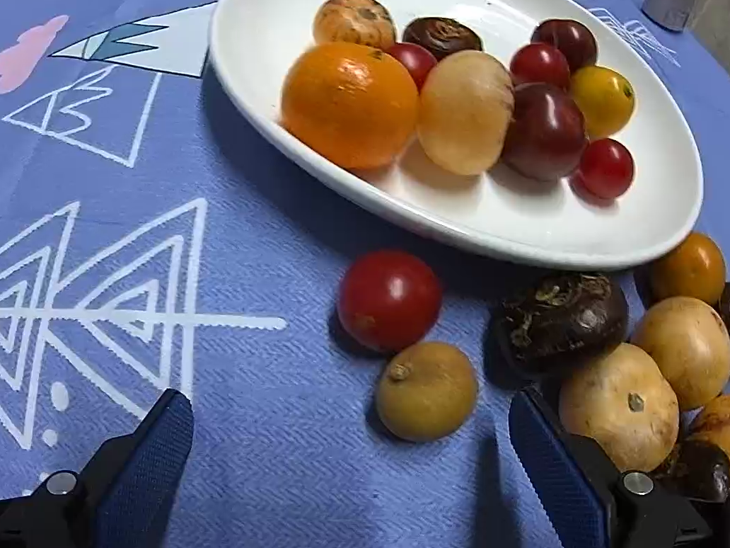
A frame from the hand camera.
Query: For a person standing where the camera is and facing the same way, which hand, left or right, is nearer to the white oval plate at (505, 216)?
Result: right
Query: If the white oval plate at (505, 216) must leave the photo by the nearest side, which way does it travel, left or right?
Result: right
